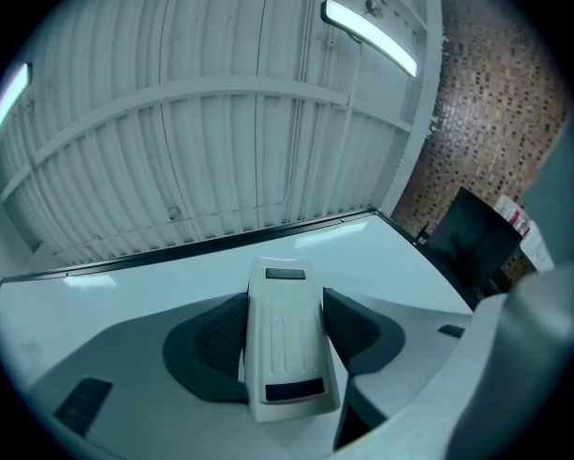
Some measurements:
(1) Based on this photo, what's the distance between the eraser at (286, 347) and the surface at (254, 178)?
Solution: 1.4 meters or so.
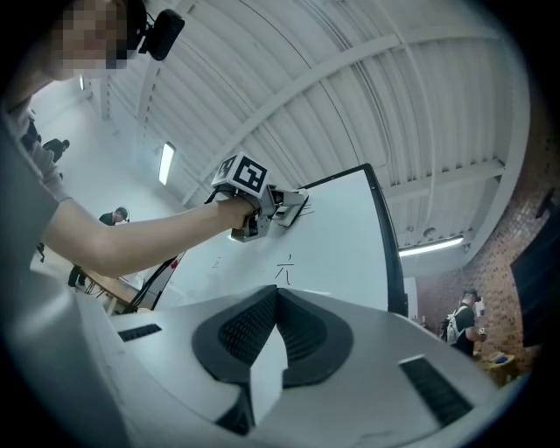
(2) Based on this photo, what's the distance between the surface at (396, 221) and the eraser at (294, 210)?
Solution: 2.4 meters or so.
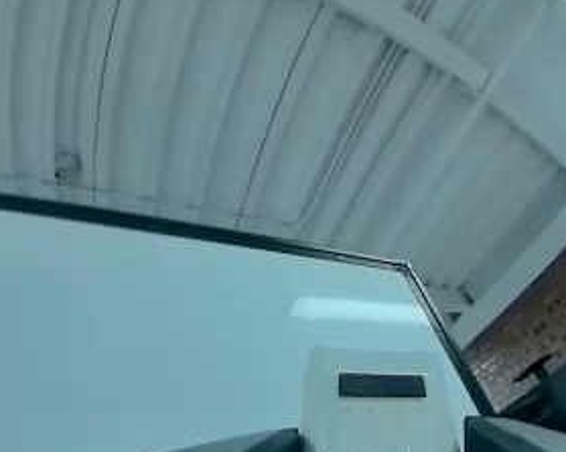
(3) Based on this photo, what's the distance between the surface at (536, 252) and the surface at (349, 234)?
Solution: 1.5 meters or so.
